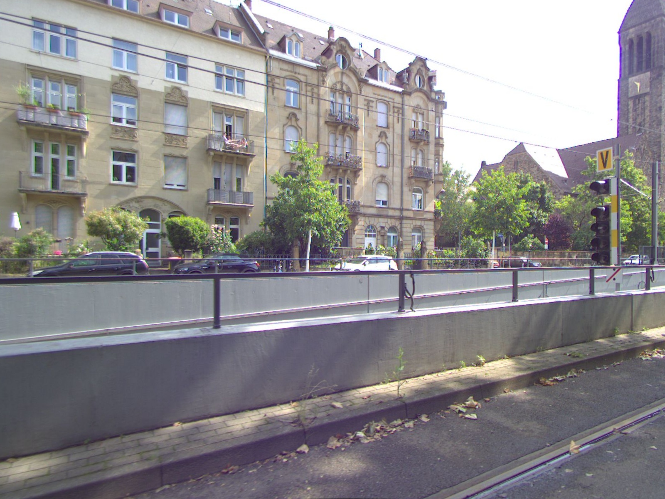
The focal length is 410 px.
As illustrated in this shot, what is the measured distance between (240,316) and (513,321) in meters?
7.99

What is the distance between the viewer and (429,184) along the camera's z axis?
40.6 metres

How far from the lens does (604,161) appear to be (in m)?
7.37

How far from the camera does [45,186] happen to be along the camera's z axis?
2521 centimetres

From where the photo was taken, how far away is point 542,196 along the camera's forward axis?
53.5 m

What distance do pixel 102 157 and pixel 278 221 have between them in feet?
37.9

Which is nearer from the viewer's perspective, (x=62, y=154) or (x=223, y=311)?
(x=223, y=311)

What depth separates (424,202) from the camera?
4011cm

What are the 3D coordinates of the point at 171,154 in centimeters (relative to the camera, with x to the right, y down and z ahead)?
(-1107, -626, 2872)

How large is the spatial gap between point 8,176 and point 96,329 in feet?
66.3

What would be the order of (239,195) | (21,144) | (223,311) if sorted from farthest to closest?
(239,195) → (21,144) → (223,311)

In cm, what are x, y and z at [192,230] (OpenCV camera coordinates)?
(-851, -110, 2540)

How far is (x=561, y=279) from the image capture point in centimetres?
1970

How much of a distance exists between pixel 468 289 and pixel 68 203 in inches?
945

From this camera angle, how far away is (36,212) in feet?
82.7

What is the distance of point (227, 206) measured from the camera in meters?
30.6

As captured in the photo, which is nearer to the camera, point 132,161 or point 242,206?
point 132,161

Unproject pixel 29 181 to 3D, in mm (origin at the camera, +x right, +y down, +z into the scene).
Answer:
(-17622, -3785, 24751)

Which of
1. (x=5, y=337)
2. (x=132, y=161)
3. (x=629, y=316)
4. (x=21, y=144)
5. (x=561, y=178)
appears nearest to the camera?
(x=629, y=316)

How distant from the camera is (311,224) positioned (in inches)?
1029

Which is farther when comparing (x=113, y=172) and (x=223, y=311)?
(x=113, y=172)

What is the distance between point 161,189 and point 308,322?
19939 millimetres

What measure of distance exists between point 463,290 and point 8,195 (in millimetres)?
25465
